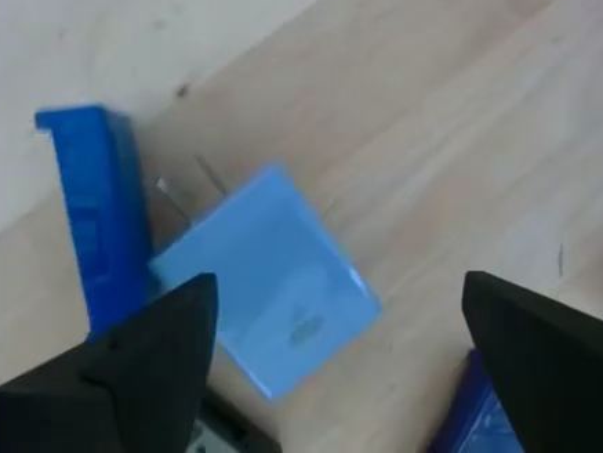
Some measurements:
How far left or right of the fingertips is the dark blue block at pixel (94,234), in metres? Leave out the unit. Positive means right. -0.057
